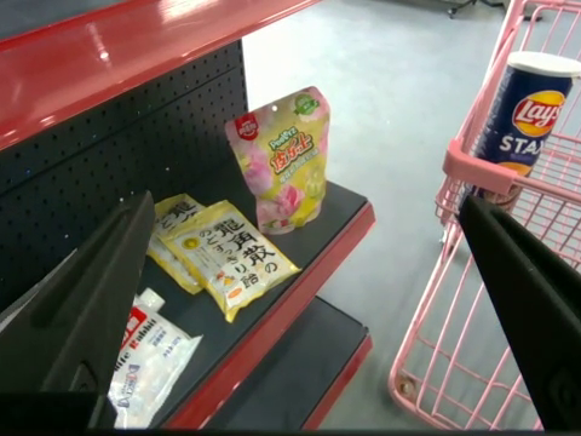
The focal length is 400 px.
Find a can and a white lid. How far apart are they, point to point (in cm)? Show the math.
Can: pixel (535, 86), depth ≈ 40.1 cm
White lid: pixel (545, 64), depth ≈ 39.7 cm
Offset in the image plane ≈ 2.2 cm
Depth offset = 40.1 − 39.7 = 0.4 cm
Distance = √(offset in the image plane² + depth offset²) = √(2.2² + 0.4²) = 2.2 cm
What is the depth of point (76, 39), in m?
0.197
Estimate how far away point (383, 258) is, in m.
1.261
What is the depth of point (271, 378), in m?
0.879
